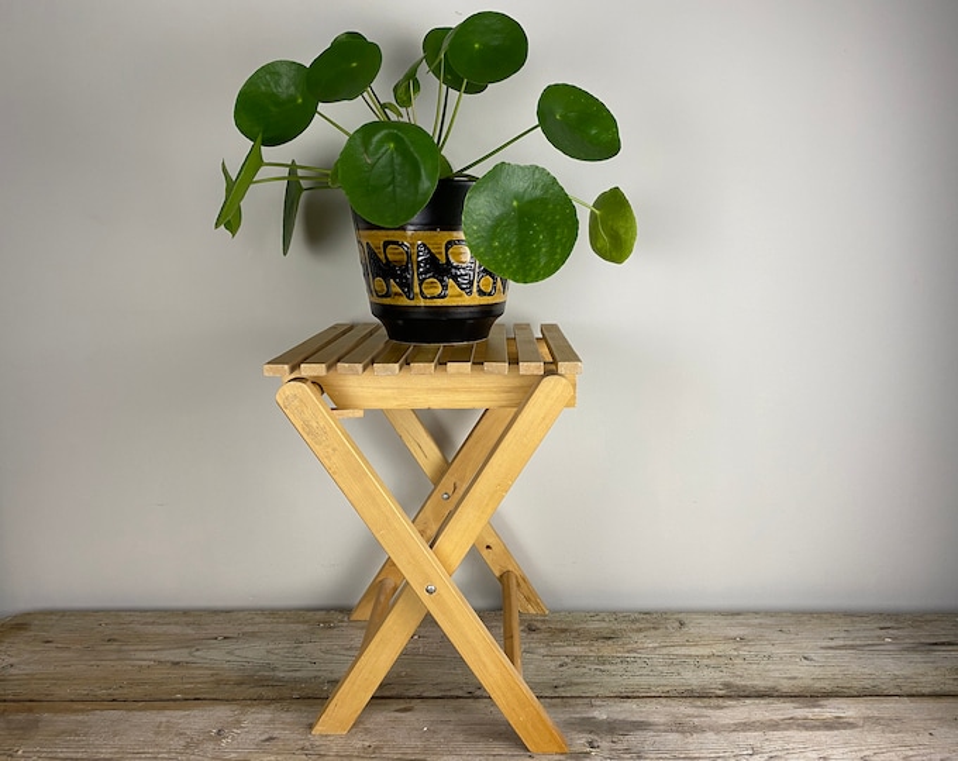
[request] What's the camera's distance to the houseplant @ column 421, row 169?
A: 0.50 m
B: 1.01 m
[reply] B
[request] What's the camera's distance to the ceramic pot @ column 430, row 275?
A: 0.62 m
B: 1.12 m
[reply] B
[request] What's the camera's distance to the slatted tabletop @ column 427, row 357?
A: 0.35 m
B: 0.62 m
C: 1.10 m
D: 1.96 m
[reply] C
